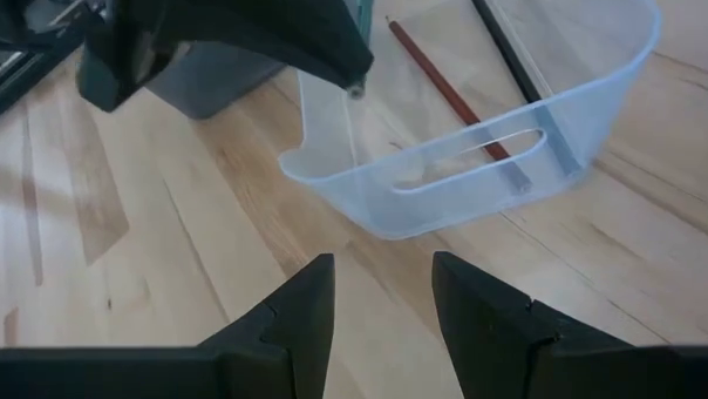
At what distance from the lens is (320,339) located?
79mm

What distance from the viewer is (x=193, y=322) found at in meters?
0.236

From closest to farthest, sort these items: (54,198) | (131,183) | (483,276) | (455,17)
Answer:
(483,276) < (455,17) < (131,183) < (54,198)

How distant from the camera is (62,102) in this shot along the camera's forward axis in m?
0.469

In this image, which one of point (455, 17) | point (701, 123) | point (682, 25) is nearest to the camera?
point (701, 123)

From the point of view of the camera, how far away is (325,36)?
0.145 metres

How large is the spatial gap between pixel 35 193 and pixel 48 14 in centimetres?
35.1

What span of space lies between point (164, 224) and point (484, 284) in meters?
0.269

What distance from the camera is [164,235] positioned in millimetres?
283

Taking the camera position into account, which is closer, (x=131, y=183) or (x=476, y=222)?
(x=476, y=222)

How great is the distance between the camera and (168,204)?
298mm

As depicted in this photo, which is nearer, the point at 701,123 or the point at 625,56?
the point at 701,123

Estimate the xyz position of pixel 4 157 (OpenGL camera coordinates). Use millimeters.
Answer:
(-436, 52, -463)

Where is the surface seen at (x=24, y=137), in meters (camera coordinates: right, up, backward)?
(-0.415, 0.077, -0.467)

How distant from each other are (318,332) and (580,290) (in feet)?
0.451

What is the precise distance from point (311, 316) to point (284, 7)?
4.49 inches

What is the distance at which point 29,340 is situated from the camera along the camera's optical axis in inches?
11.32

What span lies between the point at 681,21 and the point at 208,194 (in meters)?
0.309

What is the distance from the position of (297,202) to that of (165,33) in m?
0.129

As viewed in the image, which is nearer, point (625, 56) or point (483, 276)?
point (483, 276)

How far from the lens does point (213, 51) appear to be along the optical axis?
0.284 m

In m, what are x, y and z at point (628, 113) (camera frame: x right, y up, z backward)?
(0.138, 0.043, -0.191)

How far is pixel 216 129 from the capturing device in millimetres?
318
